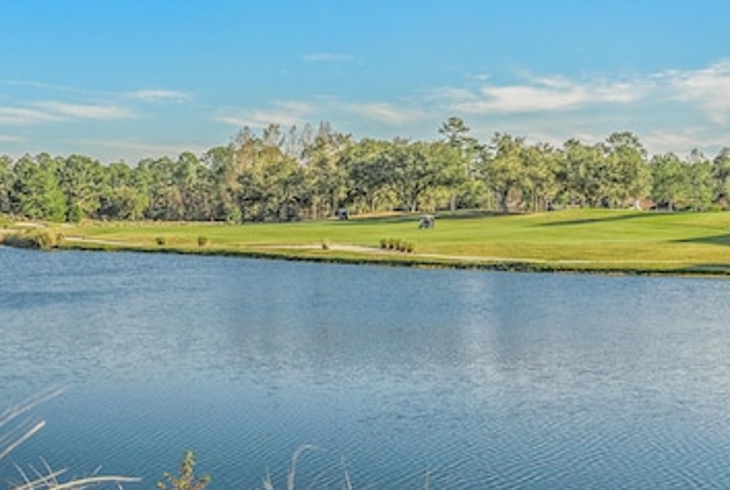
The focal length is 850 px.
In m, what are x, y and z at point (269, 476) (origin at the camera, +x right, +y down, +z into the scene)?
(-1.12, 2.71, 10.03)

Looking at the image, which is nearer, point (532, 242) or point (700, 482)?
point (700, 482)

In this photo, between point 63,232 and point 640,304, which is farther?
point 63,232

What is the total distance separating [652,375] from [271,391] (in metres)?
7.50

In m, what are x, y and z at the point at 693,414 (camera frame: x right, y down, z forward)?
(5.16, 2.66, 13.88)

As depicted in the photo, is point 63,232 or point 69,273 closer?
point 69,273

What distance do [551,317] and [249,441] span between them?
15.1 metres

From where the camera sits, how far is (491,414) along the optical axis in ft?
44.6

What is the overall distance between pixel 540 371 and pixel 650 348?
403 centimetres

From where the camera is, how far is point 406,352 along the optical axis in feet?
63.1

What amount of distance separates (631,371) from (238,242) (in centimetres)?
4261

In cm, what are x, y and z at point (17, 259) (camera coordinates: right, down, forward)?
(-1987, 84, 4770)

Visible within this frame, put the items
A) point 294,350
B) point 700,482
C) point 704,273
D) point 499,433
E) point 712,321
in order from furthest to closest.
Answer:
1. point 704,273
2. point 712,321
3. point 294,350
4. point 499,433
5. point 700,482

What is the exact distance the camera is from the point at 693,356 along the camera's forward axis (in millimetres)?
18975

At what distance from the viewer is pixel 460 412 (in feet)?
44.9

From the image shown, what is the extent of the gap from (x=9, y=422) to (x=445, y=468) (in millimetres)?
6604

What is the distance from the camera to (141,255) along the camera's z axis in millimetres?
51538

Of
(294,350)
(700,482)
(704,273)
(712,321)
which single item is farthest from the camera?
(704,273)

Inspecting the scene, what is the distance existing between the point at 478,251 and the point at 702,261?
1141 cm

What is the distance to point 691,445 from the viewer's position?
39.8ft

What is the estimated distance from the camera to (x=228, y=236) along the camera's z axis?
6426 centimetres

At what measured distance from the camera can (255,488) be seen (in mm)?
9635

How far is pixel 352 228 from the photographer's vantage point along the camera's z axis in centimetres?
7187
